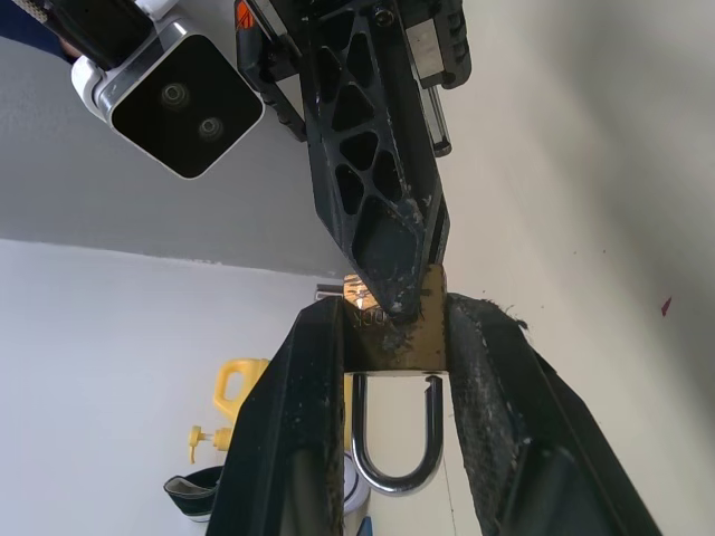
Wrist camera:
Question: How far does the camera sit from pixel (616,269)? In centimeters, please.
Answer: I'd estimate 17.9 centimeters.

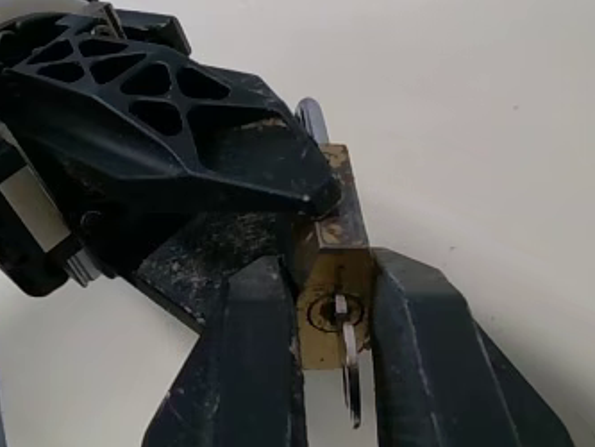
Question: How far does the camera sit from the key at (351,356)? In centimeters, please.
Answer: I'd estimate 10.0 centimeters.

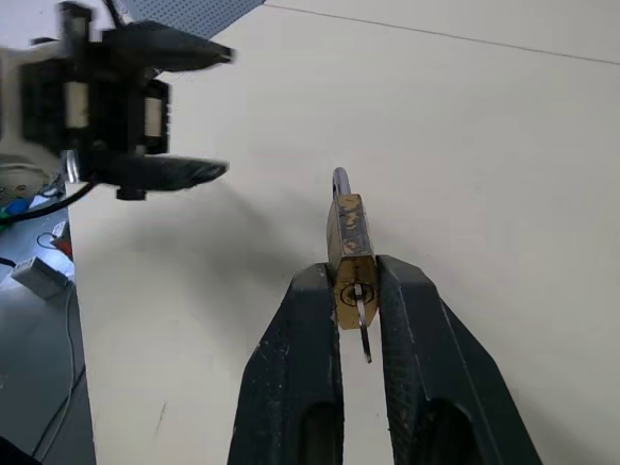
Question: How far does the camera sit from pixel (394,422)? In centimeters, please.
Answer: I'd estimate 7.2 centimeters.

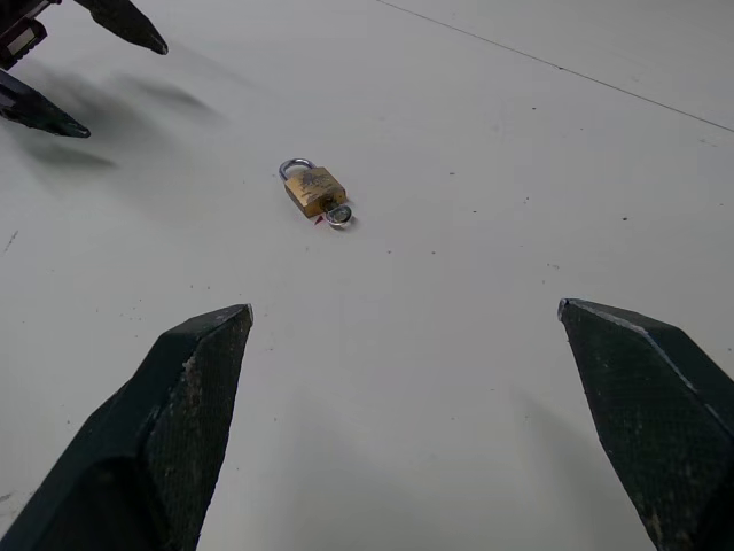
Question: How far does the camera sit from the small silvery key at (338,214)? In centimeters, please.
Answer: I'd estimate 22.0 centimeters.

